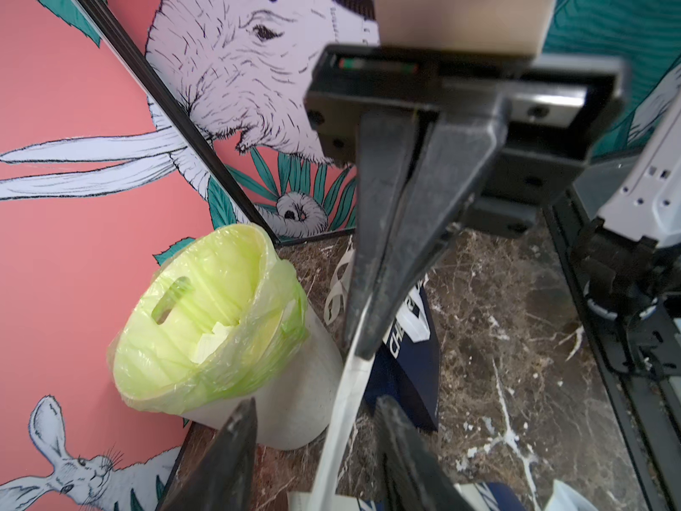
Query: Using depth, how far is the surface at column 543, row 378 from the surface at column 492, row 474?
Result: Approx. 14.0 centimetres
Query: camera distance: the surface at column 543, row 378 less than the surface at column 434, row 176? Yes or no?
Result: No
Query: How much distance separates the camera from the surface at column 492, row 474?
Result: Approx. 39.4 centimetres
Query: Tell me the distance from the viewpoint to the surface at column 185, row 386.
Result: Approx. 28.6 centimetres
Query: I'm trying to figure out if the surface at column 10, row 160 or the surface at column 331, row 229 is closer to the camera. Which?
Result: The surface at column 10, row 160
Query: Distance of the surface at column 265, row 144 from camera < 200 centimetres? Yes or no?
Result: Yes
